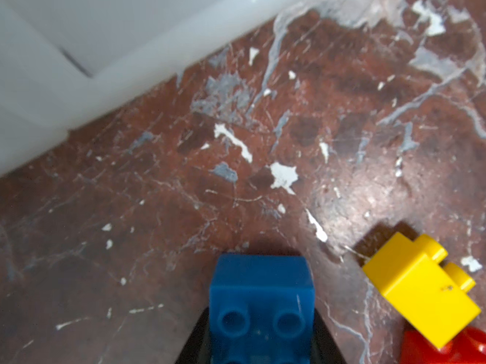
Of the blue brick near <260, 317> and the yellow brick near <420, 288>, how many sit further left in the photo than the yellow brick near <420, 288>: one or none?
one

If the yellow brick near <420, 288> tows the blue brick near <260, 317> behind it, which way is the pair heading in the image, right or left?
right

